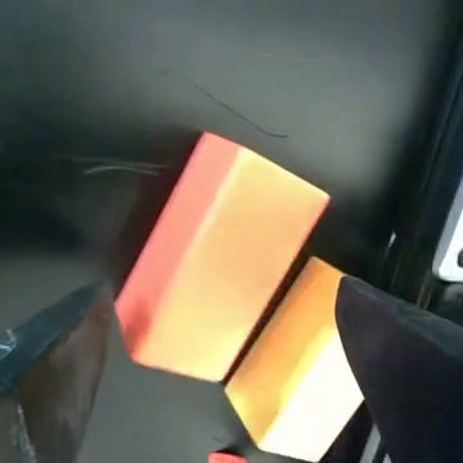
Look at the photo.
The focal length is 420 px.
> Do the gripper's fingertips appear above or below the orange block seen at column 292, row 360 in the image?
Above.
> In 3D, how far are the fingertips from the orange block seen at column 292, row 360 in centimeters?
3.9 centimetres.
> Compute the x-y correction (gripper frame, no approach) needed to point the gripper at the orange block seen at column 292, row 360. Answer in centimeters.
Right: 2.1 centimetres / down: 2.9 centimetres.
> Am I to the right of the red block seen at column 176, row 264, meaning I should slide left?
Yes.
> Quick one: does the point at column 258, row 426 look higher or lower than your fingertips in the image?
Lower.
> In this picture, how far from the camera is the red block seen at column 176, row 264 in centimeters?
10.9 centimetres.
